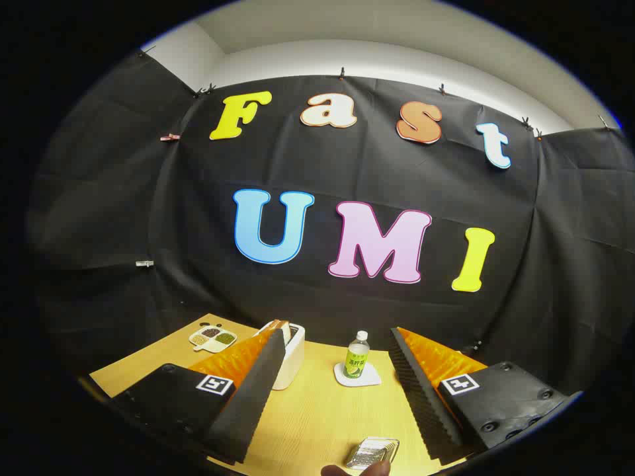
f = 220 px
Along the camera's viewing axis, the white rounded box-like container seen at (290, 360) is 49.8 cm out.
Between the white rounded box-like container seen at (290, 360) and the green label seen at (355, 361), the distance is 18.5 cm.
The small white divided dish seen at (212, 337) sits 69.3 cm from the camera.
The camera is separated from the spot at (210, 134) by 91.6 cm.
From the camera's viewpoint, the closer of the green label seen at (355, 361) and the spot at (251, 251) is the green label seen at (355, 361).
The range from the camera to the spot at (497, 264) is 72.0 cm.
Relative to the camera, the spot at (239, 168) sits at a depth of 88.5 cm.
